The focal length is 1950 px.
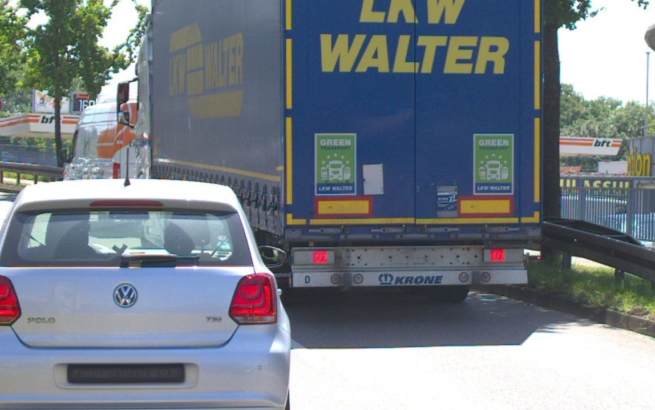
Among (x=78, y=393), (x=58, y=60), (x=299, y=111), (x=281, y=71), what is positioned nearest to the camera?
(x=78, y=393)

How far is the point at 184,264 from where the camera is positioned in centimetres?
932

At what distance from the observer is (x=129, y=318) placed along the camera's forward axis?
9382mm

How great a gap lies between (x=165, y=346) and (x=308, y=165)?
30.2ft

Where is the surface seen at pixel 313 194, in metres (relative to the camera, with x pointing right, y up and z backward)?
(-0.13, 0.10, -18.29)

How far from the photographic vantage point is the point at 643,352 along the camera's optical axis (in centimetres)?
1627

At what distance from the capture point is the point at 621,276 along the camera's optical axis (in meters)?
22.3

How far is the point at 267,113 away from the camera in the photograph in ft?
67.7

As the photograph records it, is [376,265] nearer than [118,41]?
Yes

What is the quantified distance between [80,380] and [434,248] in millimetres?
12497

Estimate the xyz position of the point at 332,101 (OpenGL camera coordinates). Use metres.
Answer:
(0.05, 0.97, -18.44)

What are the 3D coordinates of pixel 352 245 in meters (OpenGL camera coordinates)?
(0.25, -0.39, -18.97)

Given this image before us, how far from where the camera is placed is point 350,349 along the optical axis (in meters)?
16.5

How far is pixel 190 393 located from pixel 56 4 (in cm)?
5074

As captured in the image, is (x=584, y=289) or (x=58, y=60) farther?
(x=58, y=60)

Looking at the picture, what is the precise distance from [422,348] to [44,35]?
44.8 metres

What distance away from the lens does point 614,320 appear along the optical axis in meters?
19.1

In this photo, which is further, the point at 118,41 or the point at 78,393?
the point at 118,41

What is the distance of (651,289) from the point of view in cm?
1945

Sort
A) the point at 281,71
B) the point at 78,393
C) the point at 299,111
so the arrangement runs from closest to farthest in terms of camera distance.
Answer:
the point at 78,393, the point at 299,111, the point at 281,71

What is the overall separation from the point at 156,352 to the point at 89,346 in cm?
32

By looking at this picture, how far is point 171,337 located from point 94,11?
49924 millimetres

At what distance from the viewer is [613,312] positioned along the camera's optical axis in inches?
752
